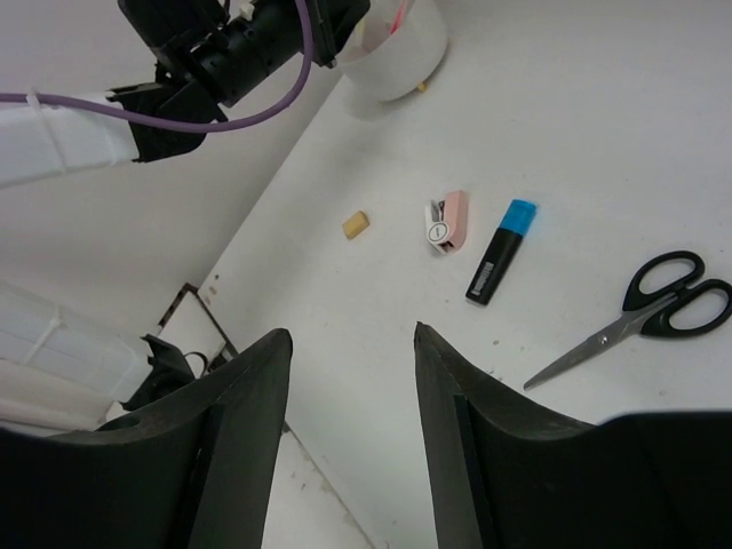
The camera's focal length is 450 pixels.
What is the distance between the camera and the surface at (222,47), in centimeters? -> Roughly 40 centimeters from the viewpoint.
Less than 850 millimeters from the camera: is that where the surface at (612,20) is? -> Yes.
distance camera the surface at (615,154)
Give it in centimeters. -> Roughly 40 centimeters from the viewpoint.
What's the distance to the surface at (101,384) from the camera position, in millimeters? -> It's about 454 millimeters away.
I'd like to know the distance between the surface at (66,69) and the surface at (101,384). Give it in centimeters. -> roughly 44 centimeters
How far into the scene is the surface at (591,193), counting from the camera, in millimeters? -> That's 397 millimeters.
